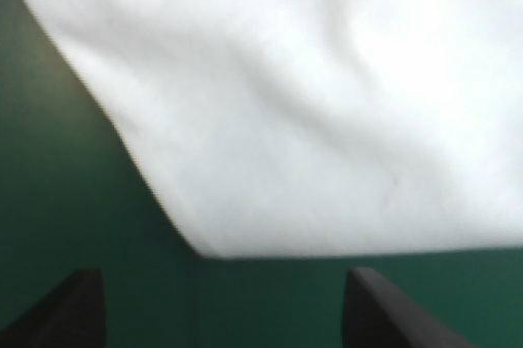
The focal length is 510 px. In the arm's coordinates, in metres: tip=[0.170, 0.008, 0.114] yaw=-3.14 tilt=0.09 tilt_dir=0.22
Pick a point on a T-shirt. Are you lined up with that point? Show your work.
T-shirt: at (309, 104)
Where the gripper would land: (236, 232)
Offset right in the image ≈ 0.020 m
Offset up in the image ≈ 0.040 m
Image right, in the arm's axes = (cos(yaw), sin(yaw)) = (cos(-3.14), sin(-3.14)) = (-1.000, -0.002)
Image up, in the arm's axes = (-sin(yaw), cos(yaw)) = (0.002, -1.000)
Move = offset right × image right + offset up × image up = 0.020 × (-1.000, -0.002) + 0.040 × (0.002, -1.000) = (-0.020, -0.040) m
Goal = tip + move = (0.170, 0.008) + (-0.020, -0.040) = (0.150, -0.032) m
Distance to move = √((-0.020)² + (-0.040)²) = 0.045 m
Lined up (within 0.02 m)? 0.045 ≥ 0.02, so no
